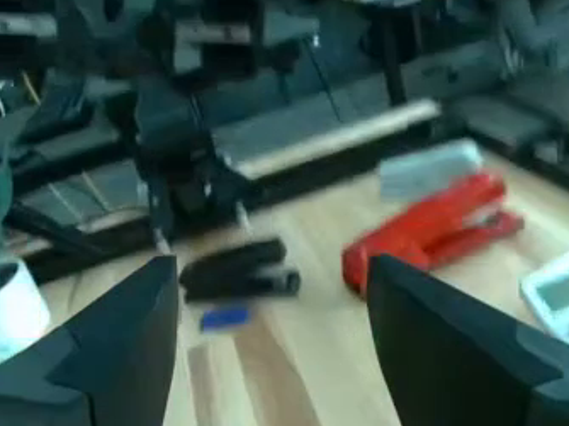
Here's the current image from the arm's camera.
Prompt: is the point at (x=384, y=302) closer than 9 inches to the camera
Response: yes

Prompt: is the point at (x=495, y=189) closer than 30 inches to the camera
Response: yes

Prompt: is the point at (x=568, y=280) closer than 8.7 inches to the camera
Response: no

